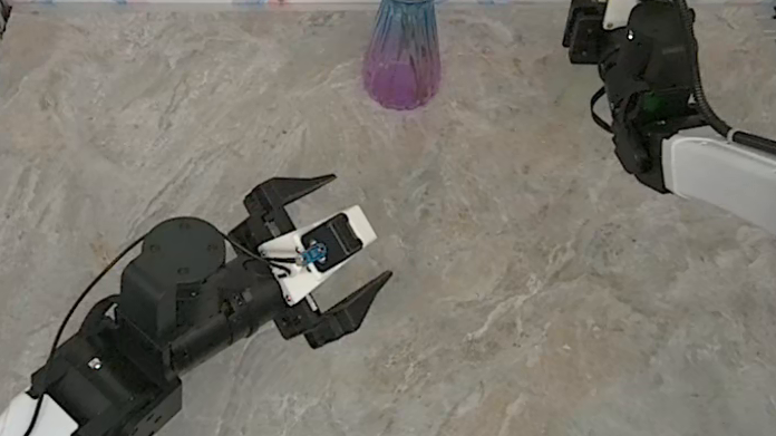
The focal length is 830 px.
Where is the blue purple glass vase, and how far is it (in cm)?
(401, 71), 108.3 cm
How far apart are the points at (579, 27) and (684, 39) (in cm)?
14.7
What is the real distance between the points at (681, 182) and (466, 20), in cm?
54.0
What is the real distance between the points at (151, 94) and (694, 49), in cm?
70.2
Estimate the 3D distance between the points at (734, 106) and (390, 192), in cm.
49.3
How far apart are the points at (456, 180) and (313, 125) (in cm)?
20.2
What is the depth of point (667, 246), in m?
1.00
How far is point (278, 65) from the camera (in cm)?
116.9
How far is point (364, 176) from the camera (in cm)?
105.6
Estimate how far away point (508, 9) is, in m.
1.25
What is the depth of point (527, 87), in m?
1.15
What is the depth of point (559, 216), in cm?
102.3
